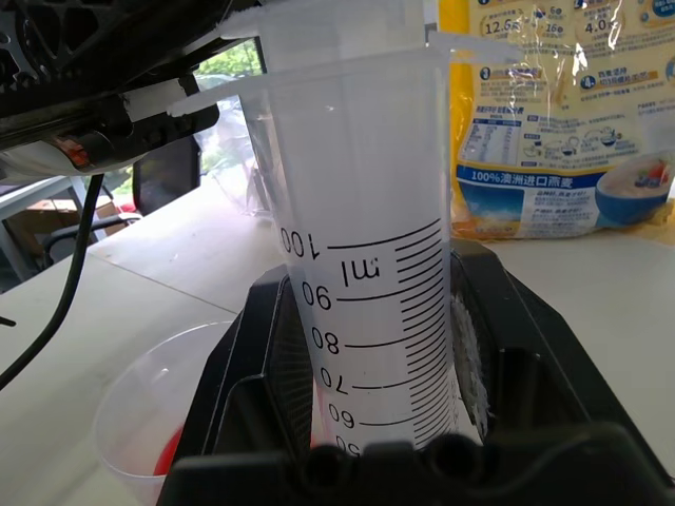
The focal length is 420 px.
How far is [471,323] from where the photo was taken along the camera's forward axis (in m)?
0.069

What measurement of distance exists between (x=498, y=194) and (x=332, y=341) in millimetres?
310

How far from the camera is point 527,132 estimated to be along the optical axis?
1.077ft

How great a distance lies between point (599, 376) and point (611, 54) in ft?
1.181

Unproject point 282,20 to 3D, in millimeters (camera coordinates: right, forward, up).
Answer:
(-8, 63, 35)

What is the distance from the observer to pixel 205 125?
0.115 metres

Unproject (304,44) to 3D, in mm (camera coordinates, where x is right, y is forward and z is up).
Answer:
(-4, 63, 31)

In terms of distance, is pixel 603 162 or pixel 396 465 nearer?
pixel 396 465

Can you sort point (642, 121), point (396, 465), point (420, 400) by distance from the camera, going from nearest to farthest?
point (396, 465), point (420, 400), point (642, 121)

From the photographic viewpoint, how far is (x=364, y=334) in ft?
0.252

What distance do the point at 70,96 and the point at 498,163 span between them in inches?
12.59

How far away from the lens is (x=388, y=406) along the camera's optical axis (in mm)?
83

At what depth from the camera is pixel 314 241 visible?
0.071 meters

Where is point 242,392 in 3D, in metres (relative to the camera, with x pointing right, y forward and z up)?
(-0.013, 0.060, -0.020)

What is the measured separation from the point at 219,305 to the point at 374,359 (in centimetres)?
34.0

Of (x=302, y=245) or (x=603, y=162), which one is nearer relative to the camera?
(x=302, y=245)

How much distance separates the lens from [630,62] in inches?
12.60

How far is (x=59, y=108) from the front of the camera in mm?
83

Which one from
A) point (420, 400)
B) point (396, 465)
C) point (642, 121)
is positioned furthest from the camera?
point (642, 121)

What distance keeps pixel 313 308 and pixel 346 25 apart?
4.7 cm

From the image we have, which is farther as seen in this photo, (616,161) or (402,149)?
(616,161)

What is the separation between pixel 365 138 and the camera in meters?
0.064

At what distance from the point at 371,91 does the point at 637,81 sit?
36.2cm
